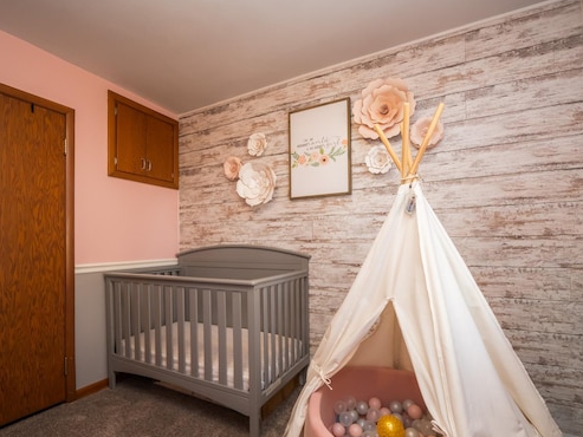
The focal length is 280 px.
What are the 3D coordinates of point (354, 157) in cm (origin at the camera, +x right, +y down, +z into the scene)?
(45, -44, 217)

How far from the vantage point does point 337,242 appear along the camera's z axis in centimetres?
216

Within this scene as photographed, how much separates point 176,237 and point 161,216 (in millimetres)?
279

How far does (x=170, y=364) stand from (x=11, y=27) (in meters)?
2.35

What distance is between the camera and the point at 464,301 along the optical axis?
44.9 inches

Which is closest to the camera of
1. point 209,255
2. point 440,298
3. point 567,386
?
point 440,298

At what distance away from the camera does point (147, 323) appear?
192 centimetres

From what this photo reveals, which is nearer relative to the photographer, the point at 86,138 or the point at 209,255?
the point at 86,138

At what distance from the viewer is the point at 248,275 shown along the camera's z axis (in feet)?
7.87

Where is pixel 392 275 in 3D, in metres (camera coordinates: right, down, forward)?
(0.44, 0.26, 1.28)

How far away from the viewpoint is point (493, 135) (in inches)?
71.4

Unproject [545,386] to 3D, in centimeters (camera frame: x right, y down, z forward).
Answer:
(144, 97, 164)

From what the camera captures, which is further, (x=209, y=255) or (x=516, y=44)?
(x=209, y=255)

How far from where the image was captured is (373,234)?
2.06m

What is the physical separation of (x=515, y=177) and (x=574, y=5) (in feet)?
3.10

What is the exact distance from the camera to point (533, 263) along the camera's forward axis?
66.5 inches

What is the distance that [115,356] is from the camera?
206 cm

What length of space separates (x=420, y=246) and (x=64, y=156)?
2388mm

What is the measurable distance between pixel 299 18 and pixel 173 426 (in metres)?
2.59

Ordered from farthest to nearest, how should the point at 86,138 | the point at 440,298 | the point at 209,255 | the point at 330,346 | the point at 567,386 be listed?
1. the point at 209,255
2. the point at 86,138
3. the point at 567,386
4. the point at 330,346
5. the point at 440,298

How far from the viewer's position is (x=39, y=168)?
1.86 metres

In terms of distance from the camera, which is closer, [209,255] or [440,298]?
[440,298]

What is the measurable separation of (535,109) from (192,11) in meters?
2.03
